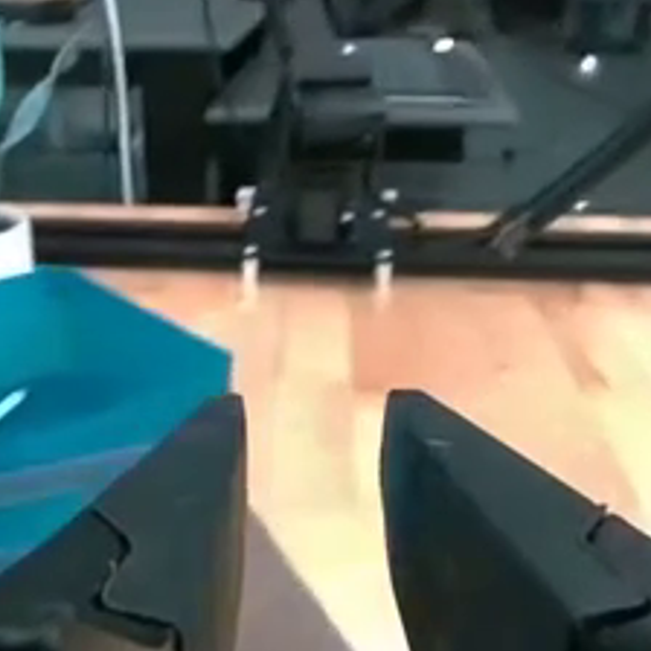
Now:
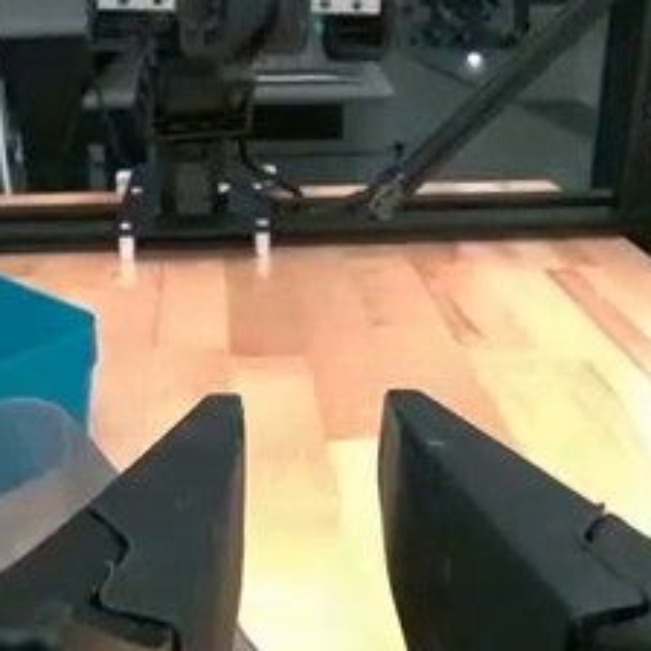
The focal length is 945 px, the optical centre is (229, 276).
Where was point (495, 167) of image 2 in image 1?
[623, 204]
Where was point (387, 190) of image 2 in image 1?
[514, 226]
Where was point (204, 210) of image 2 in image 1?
[328, 238]
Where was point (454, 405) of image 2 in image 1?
[579, 461]
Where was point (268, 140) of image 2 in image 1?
[390, 161]
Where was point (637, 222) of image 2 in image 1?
out of view
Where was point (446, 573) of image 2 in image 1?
on the gripper
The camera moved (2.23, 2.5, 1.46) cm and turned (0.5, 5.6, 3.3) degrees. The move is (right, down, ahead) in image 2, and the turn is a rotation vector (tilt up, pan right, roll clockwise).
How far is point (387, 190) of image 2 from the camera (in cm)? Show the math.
Match in image 1: (514, 226)
Lens distortion: small
With the camera's turn undone = (514, 226) rotated by (-0.5, -5.6, -3.3) degrees = (413, 222)
Disparity in y = 222 - 190 = 32 px
Pixels from centre = 222 - 276 = -54 px
Depth = (focal length · move down - pixels from centre · move ahead) / disparity = (945 · 2.5 - (-54) · 1.46) / 32 = (2362.5 - (-78.84)) / 32 = 2441.34 / 32 = 76.3 cm
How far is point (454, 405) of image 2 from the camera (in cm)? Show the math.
Match in image 1: (579, 461)
Lens distortion: small
With the camera's turn undone = (579, 461) rotated by (-0.5, -5.6, -3.3) degrees = (488, 446)
Disparity in y = 446 - 405 = 41 px
Pixels from centre = 446 - 276 = 170 px
Depth = (focal length · move down - pixels from centre · move ahead) / disparity = (945 · 2.5 - 170 · 1.46) / 41 = (2362.5 - 248.2) / 41 = 2114.3 / 41 = 51.6 cm
